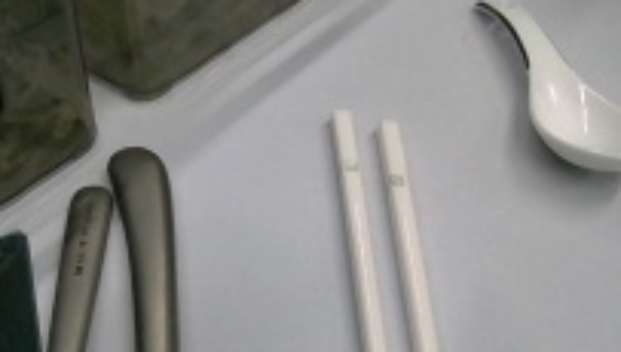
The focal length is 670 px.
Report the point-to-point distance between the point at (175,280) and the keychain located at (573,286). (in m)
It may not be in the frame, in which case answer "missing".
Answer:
missing
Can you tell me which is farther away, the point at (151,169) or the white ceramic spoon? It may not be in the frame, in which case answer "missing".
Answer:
Between the point at (151,169) and the white ceramic spoon, the more distant from the lens is the white ceramic spoon.
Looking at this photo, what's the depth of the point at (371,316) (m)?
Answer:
The depth at the point at (371,316) is 0.188 meters.
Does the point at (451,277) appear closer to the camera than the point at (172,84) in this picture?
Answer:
yes
